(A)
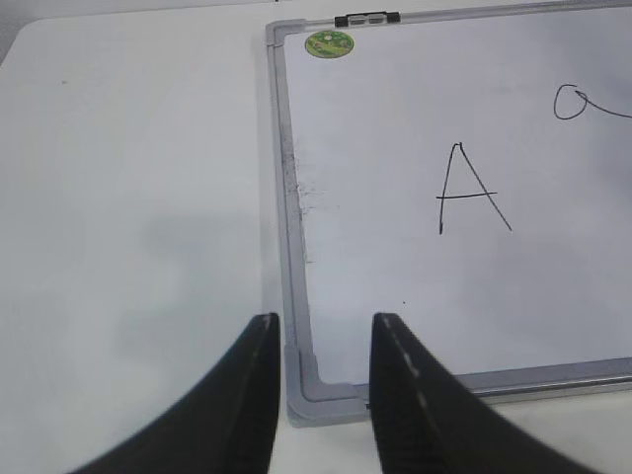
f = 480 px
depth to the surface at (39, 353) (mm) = 337
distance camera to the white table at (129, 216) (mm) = 410
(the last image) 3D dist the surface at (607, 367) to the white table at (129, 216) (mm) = 369
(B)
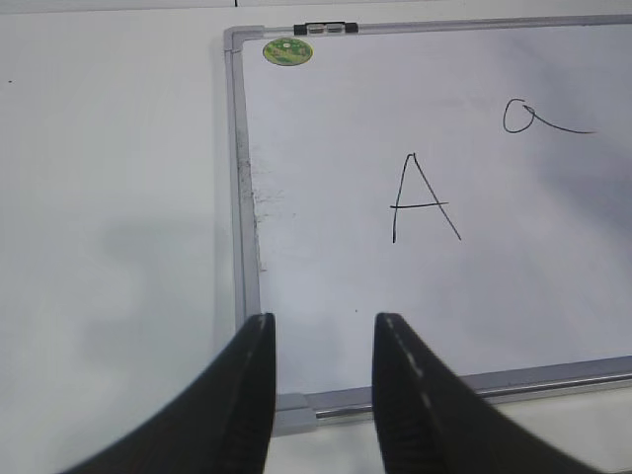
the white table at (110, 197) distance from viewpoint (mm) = 414
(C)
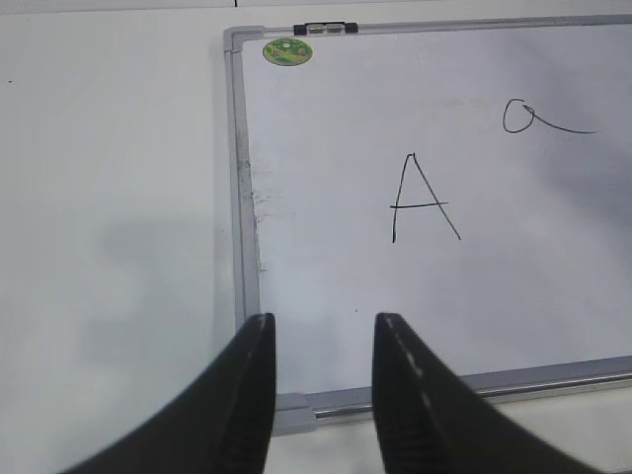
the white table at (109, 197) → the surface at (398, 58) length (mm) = 342
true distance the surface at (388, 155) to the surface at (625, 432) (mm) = 272
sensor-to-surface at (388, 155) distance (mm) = 449
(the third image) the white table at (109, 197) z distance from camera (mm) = 414
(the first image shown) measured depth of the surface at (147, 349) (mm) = 336
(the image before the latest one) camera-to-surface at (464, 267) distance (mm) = 374
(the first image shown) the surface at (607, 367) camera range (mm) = 312
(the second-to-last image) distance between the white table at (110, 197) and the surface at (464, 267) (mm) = 296
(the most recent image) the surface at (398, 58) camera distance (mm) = 549
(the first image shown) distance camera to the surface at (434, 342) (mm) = 326
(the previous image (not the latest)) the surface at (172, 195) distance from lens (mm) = 418
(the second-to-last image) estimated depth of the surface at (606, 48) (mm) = 576
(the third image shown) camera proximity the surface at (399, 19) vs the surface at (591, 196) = surface at (591, 196)
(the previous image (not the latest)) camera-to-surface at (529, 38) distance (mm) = 586
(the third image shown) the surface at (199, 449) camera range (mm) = 65
